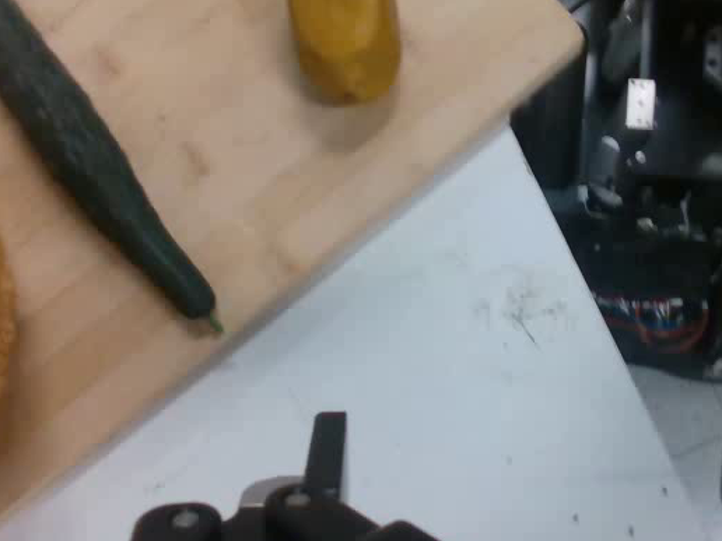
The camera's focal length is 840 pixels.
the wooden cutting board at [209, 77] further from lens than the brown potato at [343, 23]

yes

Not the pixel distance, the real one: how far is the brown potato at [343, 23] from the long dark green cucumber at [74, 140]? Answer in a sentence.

The straight-line distance between the brown potato at [343, 23] and the long dark green cucumber at [74, 140] is 139 mm.

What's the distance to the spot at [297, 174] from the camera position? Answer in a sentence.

In camera coordinates, the spot at [297, 174] has a depth of 428 mm.

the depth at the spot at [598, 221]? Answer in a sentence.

The spot at [598, 221] sits 784 mm from the camera.

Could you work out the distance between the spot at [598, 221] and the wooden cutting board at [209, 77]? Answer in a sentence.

The real-world distance between the spot at [598, 221] and the wooden cutting board at [209, 77] is approximately 458 mm.

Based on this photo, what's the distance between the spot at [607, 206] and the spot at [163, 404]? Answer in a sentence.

The straight-line distance between the spot at [607, 206] and the spot at [163, 404] is 502 mm.

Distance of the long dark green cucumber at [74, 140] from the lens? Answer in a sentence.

The long dark green cucumber at [74, 140] appears at a camera distance of 408 mm.

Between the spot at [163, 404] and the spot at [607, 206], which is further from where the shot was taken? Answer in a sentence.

As for the spot at [607, 206] and the spot at [163, 404], the farther away is the spot at [607, 206].

